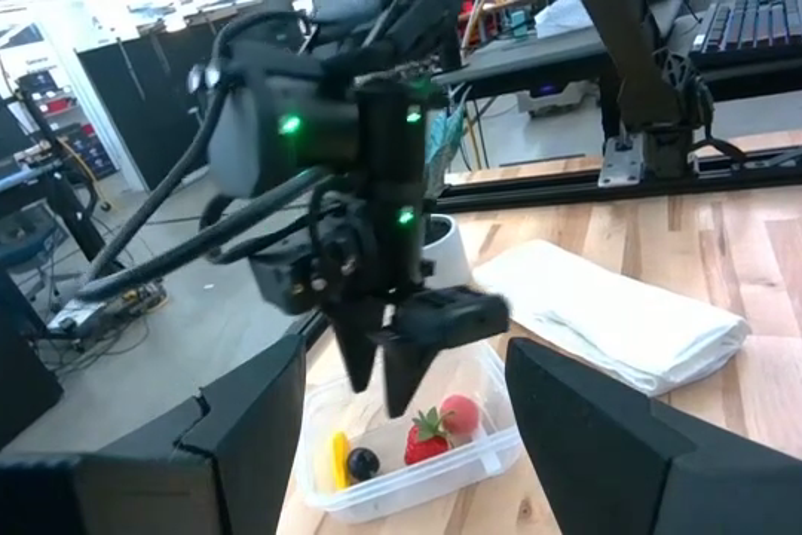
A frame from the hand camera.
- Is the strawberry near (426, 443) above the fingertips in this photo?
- no
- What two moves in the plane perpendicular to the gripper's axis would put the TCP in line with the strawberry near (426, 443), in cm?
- right: 3.7cm, then down: 19.2cm
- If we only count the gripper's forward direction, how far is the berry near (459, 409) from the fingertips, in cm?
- 22.8cm
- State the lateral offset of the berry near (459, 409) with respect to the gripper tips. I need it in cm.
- right: 6.6cm
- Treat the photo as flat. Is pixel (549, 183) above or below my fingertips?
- above
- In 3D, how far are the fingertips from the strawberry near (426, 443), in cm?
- 28.1cm
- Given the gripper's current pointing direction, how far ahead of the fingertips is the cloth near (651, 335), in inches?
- 9.7in
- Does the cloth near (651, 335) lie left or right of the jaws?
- right
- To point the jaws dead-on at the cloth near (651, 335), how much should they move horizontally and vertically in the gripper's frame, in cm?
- right: 21.9cm, then down: 12.2cm
